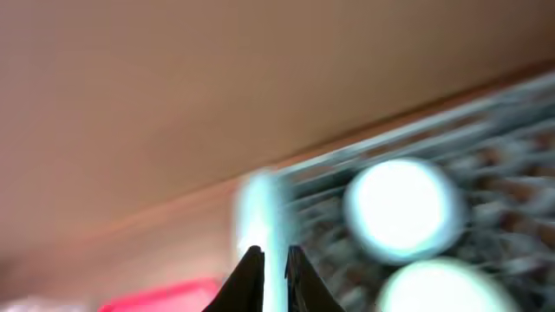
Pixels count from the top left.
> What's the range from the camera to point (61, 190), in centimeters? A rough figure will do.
49 cm
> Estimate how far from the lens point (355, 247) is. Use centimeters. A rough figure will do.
36 cm
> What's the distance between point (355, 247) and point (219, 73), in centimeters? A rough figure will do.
28 cm
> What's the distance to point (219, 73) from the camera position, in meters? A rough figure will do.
0.34 m
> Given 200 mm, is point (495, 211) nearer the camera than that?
No
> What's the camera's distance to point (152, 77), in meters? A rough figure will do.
0.33 m
